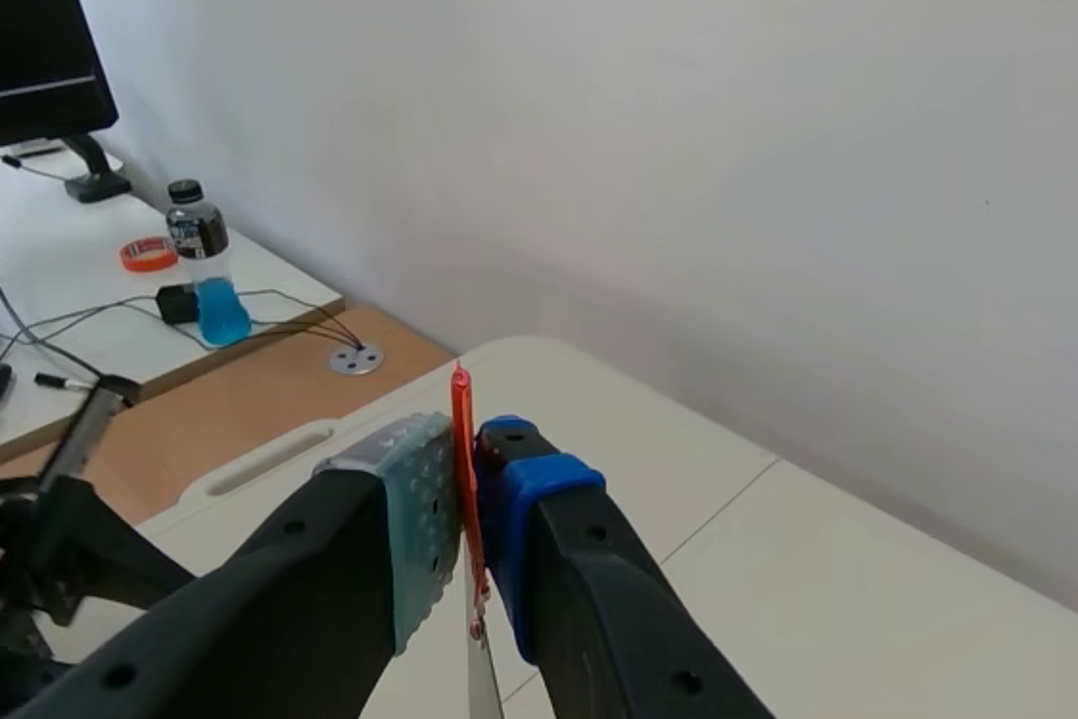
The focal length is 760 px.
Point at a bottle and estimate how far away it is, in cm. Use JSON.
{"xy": [194, 221], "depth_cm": 95.0}
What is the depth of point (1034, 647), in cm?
43.3
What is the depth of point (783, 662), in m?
0.428
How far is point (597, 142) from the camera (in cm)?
70.8
